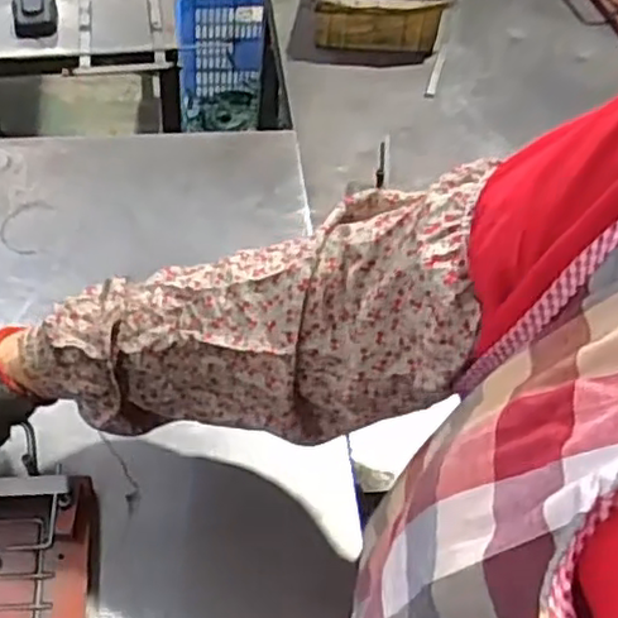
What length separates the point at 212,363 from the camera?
1.468 ft

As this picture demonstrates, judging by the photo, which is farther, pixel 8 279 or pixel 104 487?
pixel 8 279

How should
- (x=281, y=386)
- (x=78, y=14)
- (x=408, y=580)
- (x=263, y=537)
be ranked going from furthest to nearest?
1. (x=78, y=14)
2. (x=263, y=537)
3. (x=281, y=386)
4. (x=408, y=580)

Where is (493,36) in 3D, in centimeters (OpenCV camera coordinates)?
(24.9, -37.7, 122.5)

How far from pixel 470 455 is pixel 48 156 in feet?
1.914

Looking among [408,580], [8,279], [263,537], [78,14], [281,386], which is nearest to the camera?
[408,580]

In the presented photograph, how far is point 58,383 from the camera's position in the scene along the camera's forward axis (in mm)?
458

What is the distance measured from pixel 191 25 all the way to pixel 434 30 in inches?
38.31

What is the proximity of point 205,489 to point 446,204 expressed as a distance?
11.06 inches

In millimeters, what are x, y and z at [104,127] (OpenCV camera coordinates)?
(-550, -484, 2161)

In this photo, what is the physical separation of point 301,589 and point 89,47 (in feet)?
2.315

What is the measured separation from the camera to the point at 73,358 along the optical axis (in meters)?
0.443

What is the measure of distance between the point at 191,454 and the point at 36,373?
15.1 centimetres

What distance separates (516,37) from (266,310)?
2.975 feet

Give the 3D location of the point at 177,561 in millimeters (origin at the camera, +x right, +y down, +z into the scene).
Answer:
(-87, 168, 519)

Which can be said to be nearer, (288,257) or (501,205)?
(501,205)

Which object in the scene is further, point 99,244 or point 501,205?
point 99,244

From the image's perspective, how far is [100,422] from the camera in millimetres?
464

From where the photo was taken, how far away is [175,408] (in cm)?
47.3

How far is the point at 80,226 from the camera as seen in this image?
0.698 m

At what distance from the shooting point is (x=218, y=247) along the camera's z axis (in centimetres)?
72.1

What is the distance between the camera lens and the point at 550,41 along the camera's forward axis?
3.980 feet

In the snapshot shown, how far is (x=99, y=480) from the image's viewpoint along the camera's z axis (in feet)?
1.795
